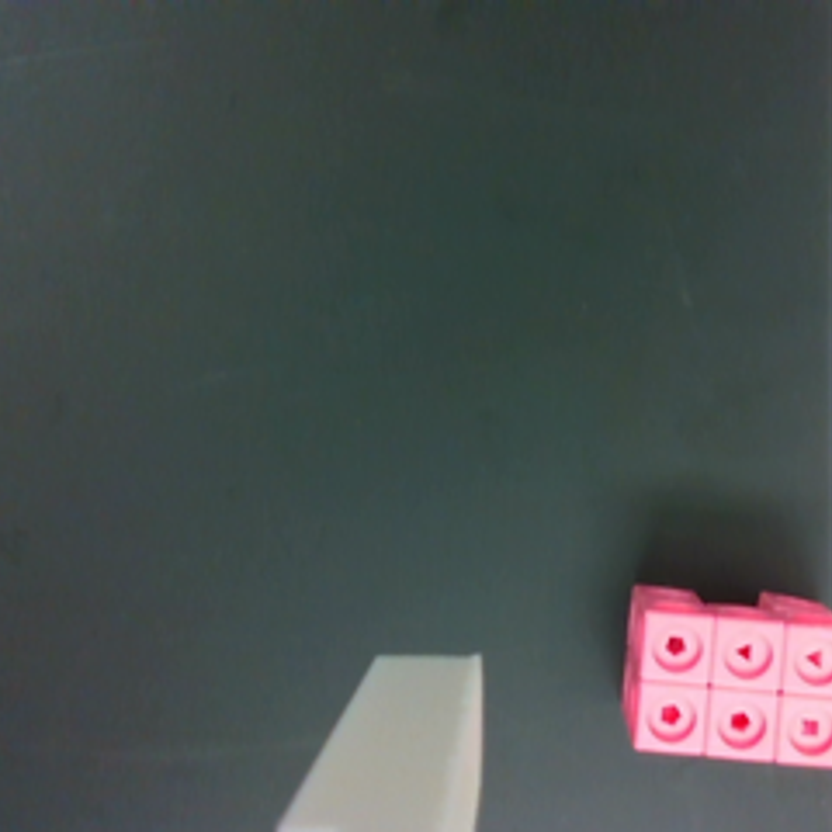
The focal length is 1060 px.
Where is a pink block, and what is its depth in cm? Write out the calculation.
Location: (812, 722)
Edges: (810, 763), (815, 697)
Size in the image = sqrt((815 - 810)**2 + (763 - 697)**2) = 66 px
Physical size ~ 1.8 cm
Distance = focal length * physical size / size in the image = 1060 * 1.8 / 66 = 28.9 cm
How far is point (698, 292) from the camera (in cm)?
33.4
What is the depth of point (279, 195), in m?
0.33
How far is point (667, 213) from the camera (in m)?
0.33
